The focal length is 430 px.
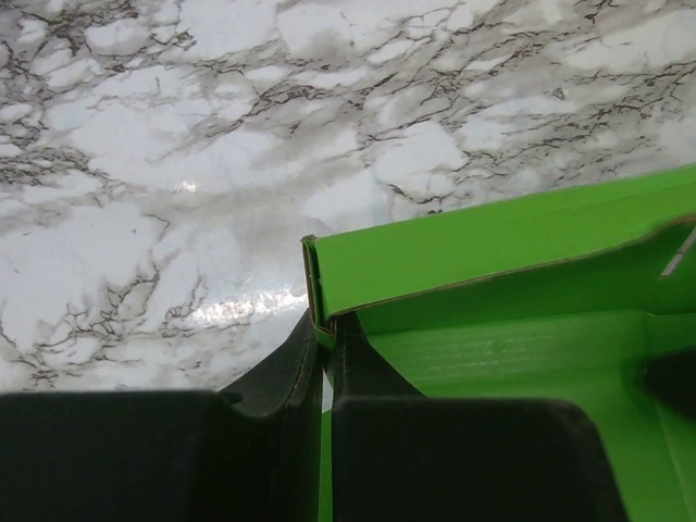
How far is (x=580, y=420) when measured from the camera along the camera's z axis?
3.3 cm

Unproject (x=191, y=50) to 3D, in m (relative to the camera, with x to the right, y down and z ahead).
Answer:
(-0.089, -0.120, 0.235)

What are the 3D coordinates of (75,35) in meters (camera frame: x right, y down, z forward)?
(-0.161, -0.135, 0.247)

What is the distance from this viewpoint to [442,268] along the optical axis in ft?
0.351

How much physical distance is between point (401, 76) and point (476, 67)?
0.123 feet

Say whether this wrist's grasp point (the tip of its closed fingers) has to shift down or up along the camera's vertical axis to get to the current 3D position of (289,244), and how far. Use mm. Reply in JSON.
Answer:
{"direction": "up", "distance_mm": 30}

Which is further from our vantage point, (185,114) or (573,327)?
(185,114)

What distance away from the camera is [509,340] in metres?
0.181

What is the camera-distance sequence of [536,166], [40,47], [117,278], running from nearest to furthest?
[536,166] → [117,278] → [40,47]

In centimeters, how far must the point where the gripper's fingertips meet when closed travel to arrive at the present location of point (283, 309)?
6.7

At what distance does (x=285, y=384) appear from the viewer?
0.269ft

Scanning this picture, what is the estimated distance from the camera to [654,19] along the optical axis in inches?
8.04

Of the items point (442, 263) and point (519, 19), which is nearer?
point (442, 263)

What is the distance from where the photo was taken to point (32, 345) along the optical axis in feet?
0.741

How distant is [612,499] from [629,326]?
179 millimetres

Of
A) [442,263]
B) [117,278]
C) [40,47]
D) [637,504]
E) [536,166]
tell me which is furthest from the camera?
[40,47]

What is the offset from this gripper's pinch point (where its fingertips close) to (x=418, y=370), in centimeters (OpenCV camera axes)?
(3.5, 2.5, 3.0)

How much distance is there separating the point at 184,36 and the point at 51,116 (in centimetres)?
9.0

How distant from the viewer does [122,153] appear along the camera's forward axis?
23.3cm

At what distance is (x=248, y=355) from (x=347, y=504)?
0.190 meters

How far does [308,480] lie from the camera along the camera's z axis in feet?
0.227

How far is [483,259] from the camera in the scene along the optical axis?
0.109m

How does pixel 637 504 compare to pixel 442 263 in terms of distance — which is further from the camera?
pixel 637 504

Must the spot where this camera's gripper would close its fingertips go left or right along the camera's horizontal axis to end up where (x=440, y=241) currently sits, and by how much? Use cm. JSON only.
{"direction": "right", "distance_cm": 3.0}

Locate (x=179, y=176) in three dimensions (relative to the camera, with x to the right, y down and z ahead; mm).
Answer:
(-91, -48, 227)

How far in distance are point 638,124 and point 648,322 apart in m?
0.094

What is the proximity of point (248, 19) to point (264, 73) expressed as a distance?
1.37 inches
